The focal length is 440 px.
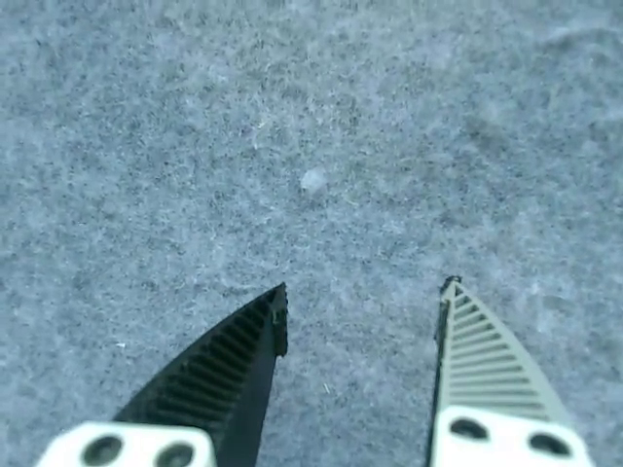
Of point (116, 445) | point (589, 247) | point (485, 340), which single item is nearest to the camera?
point (116, 445)

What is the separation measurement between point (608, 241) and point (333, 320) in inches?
3.31

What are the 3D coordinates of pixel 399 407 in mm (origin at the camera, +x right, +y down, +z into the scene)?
(28, 54, 140)

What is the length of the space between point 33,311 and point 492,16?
17.9cm

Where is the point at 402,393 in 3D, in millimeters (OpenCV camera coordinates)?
(29, 50, 140)

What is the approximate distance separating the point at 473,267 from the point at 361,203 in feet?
0.127

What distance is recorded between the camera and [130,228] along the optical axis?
149 millimetres

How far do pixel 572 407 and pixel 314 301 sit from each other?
8.4 cm

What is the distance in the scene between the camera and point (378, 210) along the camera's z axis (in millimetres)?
137

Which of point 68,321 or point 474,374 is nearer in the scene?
point 474,374

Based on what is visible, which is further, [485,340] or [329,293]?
[329,293]

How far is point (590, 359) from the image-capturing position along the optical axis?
0.130m

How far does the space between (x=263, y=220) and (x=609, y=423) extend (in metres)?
0.122

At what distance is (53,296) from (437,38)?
15.3cm

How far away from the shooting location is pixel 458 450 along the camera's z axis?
0.212 feet

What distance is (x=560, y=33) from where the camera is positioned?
0.411ft

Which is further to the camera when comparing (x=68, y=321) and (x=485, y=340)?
(x=68, y=321)

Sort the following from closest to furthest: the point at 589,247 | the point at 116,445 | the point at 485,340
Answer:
the point at 116,445, the point at 485,340, the point at 589,247

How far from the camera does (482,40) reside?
12.8 cm

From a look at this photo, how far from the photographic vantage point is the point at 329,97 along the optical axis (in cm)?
13.6

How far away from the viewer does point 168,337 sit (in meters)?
0.150

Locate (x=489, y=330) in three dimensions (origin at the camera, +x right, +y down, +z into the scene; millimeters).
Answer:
(39, 21, 98)

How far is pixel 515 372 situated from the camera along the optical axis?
83 mm
